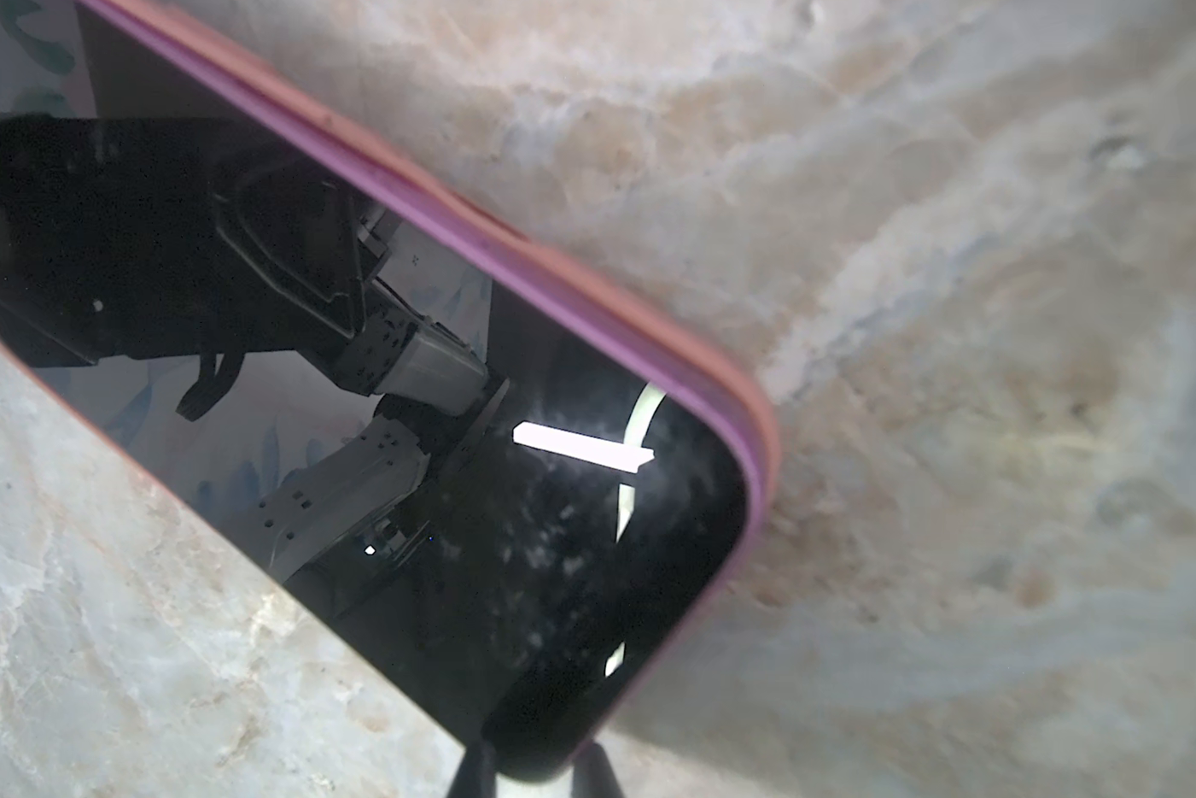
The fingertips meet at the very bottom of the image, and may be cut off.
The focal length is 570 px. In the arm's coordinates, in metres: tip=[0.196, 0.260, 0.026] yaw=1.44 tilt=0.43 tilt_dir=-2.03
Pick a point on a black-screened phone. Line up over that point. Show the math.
Black-screened phone: pixel (288, 332)
Going straight down, the gripper lands at: (546, 731)
Error right in the picture ≈ -0.047 m
Error up in the picture ≈ 0.064 m
Picture right, in the arm's axes = (cos(yaw), sin(yaw)) = (cos(1.44), sin(1.44)) = (0.130, 0.991)
Picture up, in the arm's axes = (-sin(yaw), cos(yaw)) = (-0.991, 0.130)
Move = error right × picture right + error up × picture up = -0.047 × (0.130, 0.991) + 0.064 × (-0.991, 0.130) = (-0.070, -0.038) m
Goal = tip + move = (0.196, 0.260) + (-0.070, -0.038) = (0.126, 0.222) m
Distance to move = √((-0.070)² + (-0.038)²) = 0.080 m
Lined up already (within 0.02 m)? 0.080 ≥ 0.02, so no
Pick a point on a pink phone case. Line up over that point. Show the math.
Pink phone case: pixel (761, 465)
Going straight down, the gripper lands at: (546, 731)
Error right in the picture ≈ 0.030 m
Error up in the picture ≈ 0.051 m
Picture right, in the arm's axes = (cos(yaw), sin(yaw)) = (cos(1.44), sin(1.44)) = (0.130, 0.991)
Picture up, in the arm's axes = (-sin(yaw), cos(yaw)) = (-0.991, 0.130)
Move = error right × picture right + error up × picture up = 0.030 × (0.130, 0.991) + 0.051 × (-0.991, 0.130) = (-0.047, 0.036) m
Goal = tip + move = (0.196, 0.260) + (-0.047, 0.036) = (0.149, 0.296) m
Distance to move = √((-0.047)² + 0.036²) = 0.059 m
Lined up already (within 0.02 m)? 0.059 ≥ 0.02, so no
